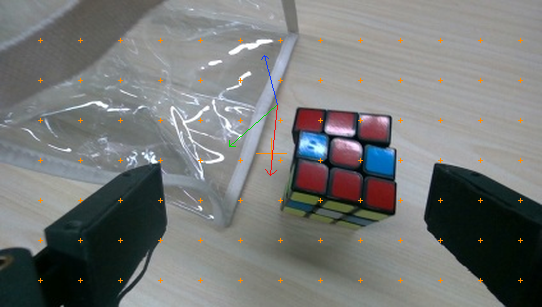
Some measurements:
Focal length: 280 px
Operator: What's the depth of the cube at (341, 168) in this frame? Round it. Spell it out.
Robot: Fifteen centimetres
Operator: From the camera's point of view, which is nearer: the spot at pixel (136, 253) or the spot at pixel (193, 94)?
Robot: The spot at pixel (136, 253)
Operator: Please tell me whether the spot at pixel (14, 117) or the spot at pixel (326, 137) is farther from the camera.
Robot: The spot at pixel (14, 117)
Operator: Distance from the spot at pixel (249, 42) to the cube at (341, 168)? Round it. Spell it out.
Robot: Eighteen centimetres
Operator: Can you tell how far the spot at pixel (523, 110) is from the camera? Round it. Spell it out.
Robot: Twenty-three centimetres
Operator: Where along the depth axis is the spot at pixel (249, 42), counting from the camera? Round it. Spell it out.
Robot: Twenty-seven centimetres
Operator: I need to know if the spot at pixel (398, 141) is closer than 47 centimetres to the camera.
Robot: Yes
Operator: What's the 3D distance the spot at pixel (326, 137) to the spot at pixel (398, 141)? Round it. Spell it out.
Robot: Ten centimetres
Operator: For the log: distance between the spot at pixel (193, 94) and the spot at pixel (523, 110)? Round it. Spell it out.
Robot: Twenty-nine centimetres
